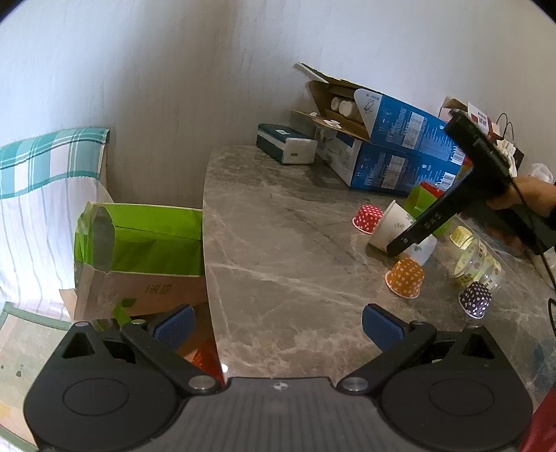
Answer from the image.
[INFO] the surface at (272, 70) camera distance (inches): 21.3
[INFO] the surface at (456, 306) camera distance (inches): 10.7
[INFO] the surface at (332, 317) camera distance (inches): 9.3
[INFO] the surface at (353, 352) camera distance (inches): 8.2
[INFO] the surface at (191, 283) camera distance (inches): 15.9
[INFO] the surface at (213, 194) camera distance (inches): 15.5
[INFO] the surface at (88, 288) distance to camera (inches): 10.7
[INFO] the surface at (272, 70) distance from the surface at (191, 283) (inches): 21.1
